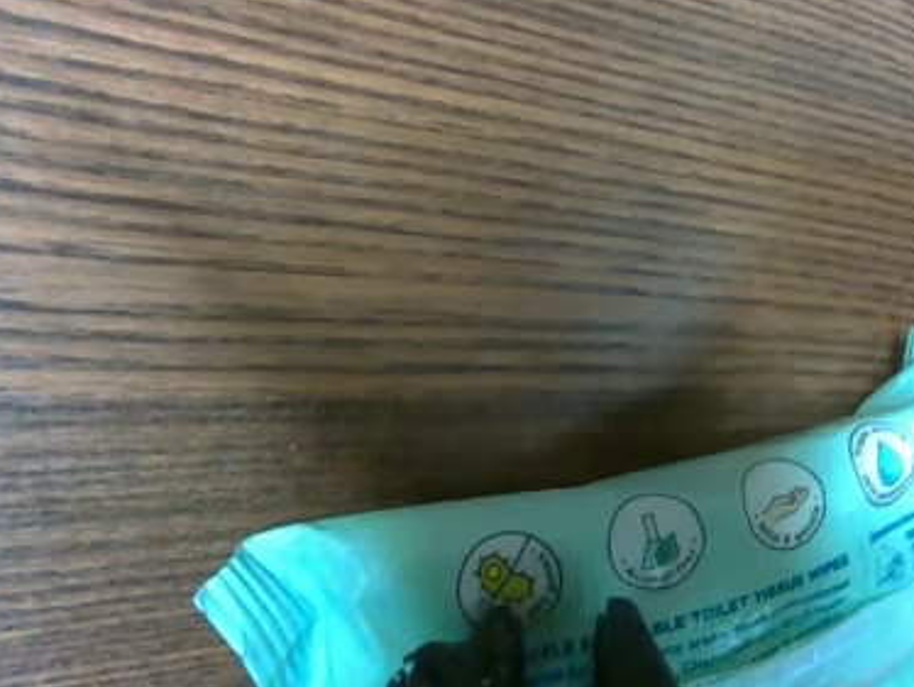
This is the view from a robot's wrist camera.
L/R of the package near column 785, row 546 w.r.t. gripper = Right.
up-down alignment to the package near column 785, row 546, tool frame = Up by 2 mm.
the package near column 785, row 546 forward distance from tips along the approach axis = 16 mm.
